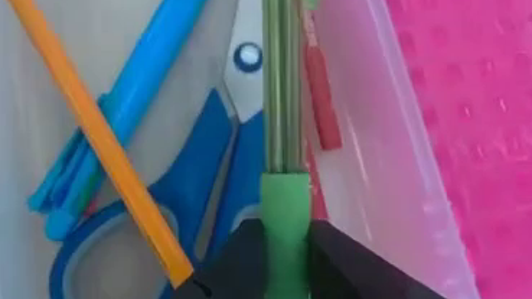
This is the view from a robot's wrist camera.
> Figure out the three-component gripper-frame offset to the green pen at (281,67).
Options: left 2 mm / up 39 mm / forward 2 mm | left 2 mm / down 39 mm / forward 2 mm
left 2 mm / up 39 mm / forward 2 mm
